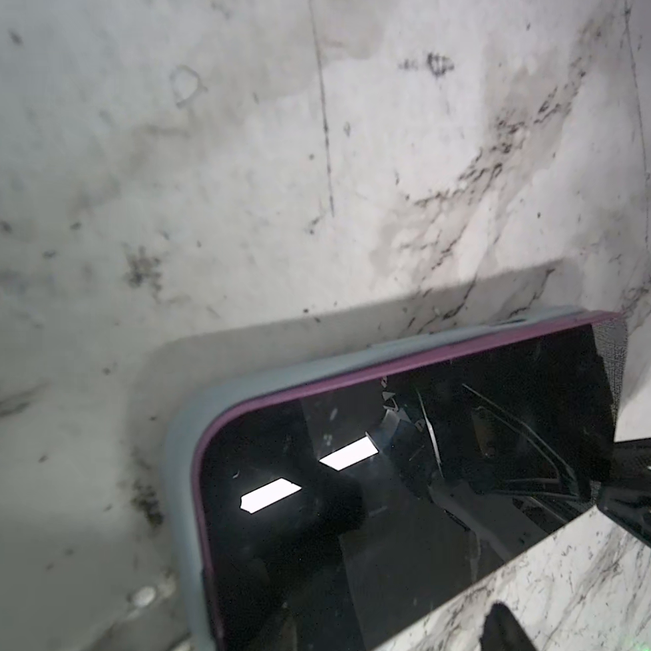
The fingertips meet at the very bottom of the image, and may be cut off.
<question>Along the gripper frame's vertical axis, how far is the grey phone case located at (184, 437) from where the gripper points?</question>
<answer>4.1 cm up.</answer>
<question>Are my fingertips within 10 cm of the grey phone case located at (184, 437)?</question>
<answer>Yes.</answer>
